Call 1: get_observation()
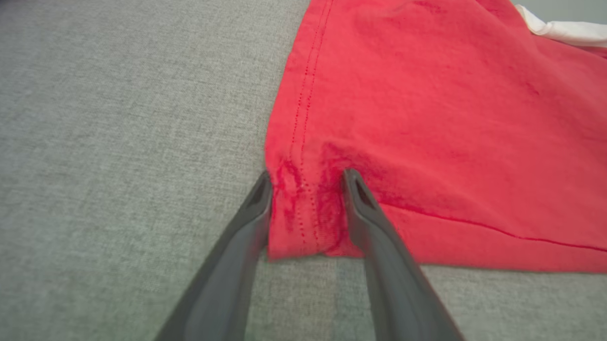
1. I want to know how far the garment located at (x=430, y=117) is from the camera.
Roughly 144 mm.
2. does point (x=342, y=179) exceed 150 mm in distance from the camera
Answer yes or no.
No.
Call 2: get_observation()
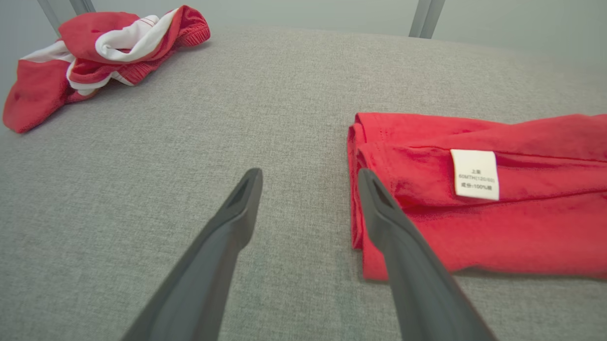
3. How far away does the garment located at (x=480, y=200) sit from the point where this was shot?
Roughly 135 mm.
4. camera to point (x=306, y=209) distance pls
Roughly 153 mm.
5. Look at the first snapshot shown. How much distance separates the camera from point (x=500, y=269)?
Roughly 101 mm.
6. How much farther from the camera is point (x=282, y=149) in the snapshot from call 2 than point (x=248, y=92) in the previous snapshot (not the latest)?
59 mm.
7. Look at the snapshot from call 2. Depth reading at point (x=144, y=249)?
Roughly 137 mm.
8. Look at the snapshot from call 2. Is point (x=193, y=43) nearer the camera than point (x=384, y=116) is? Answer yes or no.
No.
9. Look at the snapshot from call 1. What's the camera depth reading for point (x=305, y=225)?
Roughly 95 mm.
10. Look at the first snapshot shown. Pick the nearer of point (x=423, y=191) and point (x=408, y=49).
Point (x=423, y=191).
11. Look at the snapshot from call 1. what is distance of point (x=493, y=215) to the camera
Roughly 113 mm.
